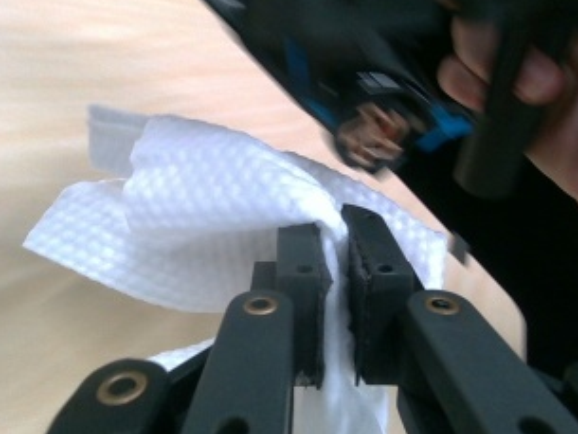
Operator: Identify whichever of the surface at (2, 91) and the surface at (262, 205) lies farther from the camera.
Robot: The surface at (2, 91).
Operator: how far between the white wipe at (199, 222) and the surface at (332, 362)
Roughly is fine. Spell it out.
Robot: Four centimetres.
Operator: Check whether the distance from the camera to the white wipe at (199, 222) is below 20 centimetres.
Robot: Yes.
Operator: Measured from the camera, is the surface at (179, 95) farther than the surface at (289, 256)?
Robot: Yes.
